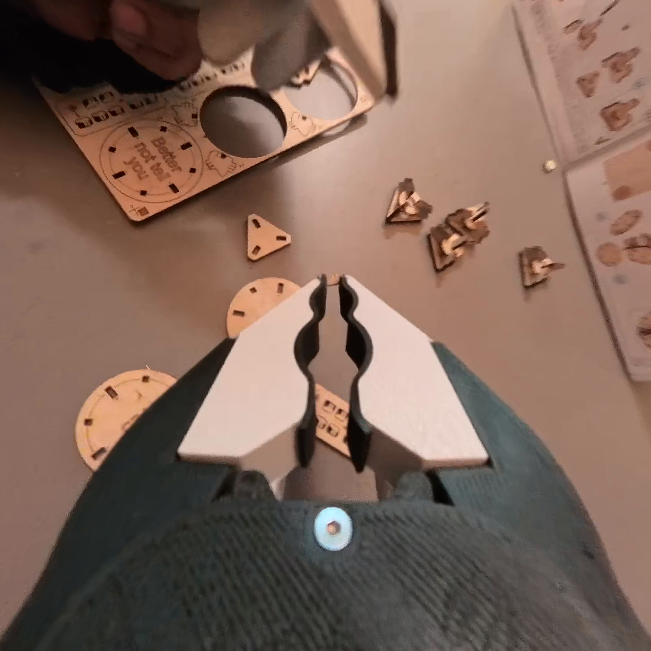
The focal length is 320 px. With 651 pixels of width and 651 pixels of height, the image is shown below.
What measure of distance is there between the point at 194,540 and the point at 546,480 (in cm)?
6.2

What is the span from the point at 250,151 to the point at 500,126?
0.21 metres

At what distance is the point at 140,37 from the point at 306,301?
138mm

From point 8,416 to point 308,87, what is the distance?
0.853 ft

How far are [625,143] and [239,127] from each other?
0.29m

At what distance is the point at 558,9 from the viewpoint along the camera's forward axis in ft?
0.83

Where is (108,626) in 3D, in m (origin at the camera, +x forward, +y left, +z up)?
(0.044, 0.027, -0.038)

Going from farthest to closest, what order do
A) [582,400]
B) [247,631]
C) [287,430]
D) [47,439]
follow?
[582,400] > [47,439] > [287,430] > [247,631]

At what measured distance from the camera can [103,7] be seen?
0.14 m

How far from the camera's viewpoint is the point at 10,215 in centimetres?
16.8

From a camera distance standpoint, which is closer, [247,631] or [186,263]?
[247,631]

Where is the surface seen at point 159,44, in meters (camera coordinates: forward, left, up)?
(0.138, 0.074, 0.126)

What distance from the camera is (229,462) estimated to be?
0.216ft

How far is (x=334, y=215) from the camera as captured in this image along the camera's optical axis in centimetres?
21.3

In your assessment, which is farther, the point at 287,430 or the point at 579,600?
the point at 287,430

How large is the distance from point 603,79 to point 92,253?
38.7 cm

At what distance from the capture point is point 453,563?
0.158 feet

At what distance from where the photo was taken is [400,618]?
1.72 inches

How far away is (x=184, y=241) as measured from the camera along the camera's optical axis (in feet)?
0.61

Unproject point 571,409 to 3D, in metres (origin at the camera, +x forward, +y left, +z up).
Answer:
(0.240, -0.185, -0.062)

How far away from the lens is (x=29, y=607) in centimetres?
4.9

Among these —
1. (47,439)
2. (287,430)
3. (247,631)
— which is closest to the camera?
(247,631)
